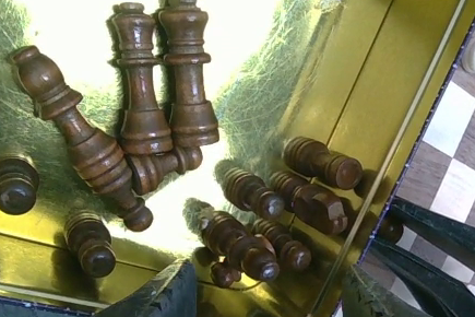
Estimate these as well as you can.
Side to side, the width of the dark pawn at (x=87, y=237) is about 1.4 centimeters.
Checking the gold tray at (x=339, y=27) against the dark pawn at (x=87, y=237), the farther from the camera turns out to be the gold tray.
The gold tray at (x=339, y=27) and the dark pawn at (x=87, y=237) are 13.1 centimeters apart.
